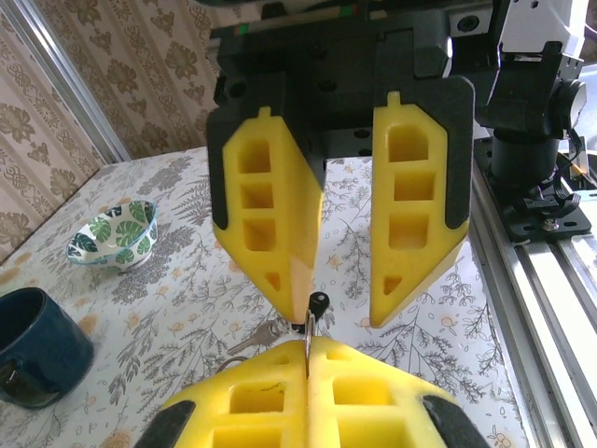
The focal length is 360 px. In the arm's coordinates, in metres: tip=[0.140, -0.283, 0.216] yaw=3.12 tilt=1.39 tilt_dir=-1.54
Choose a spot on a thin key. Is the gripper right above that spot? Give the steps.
Thin key: at (266, 335)
Where the gripper would land: below the picture
Gap right in the picture: about -0.095 m
Gap up in the picture: about 0.163 m
Picture right, in the arm's axes = (cos(yaw), sin(yaw)) = (cos(3.12), sin(3.12)) = (-1.000, 0.022)
Picture up, in the arm's axes = (-sin(yaw), cos(yaw)) = (-0.022, -1.000)
Move = gap right * picture right + gap up * picture up = -0.095 * (-1.000, 0.022) + 0.163 * (-0.022, -1.000) = (0.091, -0.165) m
Target = tip + move = (0.140, -0.283) + (0.091, -0.165) = (0.231, -0.448) m
Distance to move = sqrt(0.091^2 + (-0.165)^2) = 0.188 m
Lined up (within 0.02 m)? 0.188 >= 0.02, so no
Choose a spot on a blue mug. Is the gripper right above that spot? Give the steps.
Blue mug: at (47, 354)
Where the gripper would land: below the picture
Gap right in the picture: about -0.283 m
Gap up in the picture: about 0.138 m
Picture right, in the arm's axes = (cos(yaw), sin(yaw)) = (cos(3.12), sin(3.12)) = (-1.000, 0.022)
Picture up, in the arm's axes = (-sin(yaw), cos(yaw)) = (-0.022, -1.000)
Move = gap right * picture right + gap up * picture up = -0.283 * (-1.000, 0.022) + 0.138 * (-0.022, -1.000) = (0.280, -0.144) m
Target = tip + move = (0.140, -0.283) + (0.280, -0.144) = (0.420, -0.427) m
Distance to move = sqrt(0.280^2 + (-0.144)^2) = 0.315 m
Lined up (within 0.02 m)? 0.315 >= 0.02, so no
